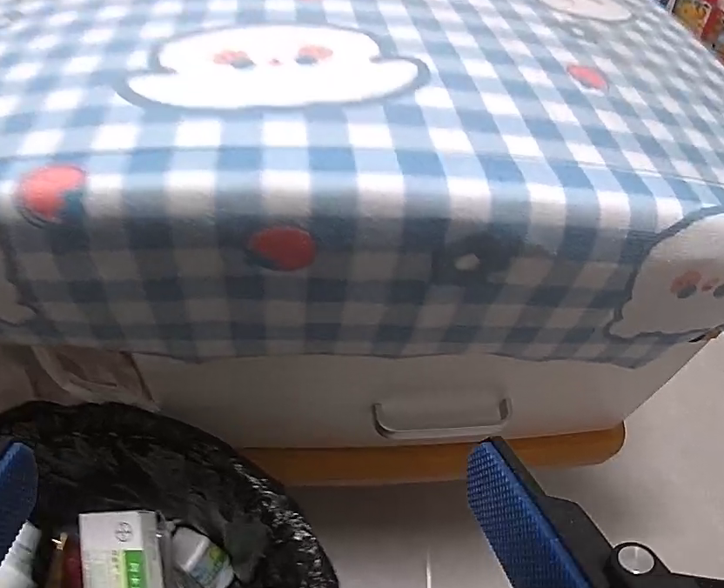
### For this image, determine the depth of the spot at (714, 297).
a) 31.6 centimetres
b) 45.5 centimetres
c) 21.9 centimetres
c) 21.9 centimetres

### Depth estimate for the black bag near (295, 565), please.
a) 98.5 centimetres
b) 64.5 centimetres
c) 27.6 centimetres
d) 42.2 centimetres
c) 27.6 centimetres

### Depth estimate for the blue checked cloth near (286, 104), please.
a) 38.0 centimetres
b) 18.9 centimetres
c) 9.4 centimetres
b) 18.9 centimetres

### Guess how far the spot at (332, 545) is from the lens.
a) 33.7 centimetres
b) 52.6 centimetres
b) 52.6 centimetres

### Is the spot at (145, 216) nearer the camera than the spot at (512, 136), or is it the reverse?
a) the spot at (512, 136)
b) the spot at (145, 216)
b) the spot at (145, 216)

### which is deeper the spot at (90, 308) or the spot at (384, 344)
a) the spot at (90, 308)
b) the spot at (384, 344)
b) the spot at (384, 344)

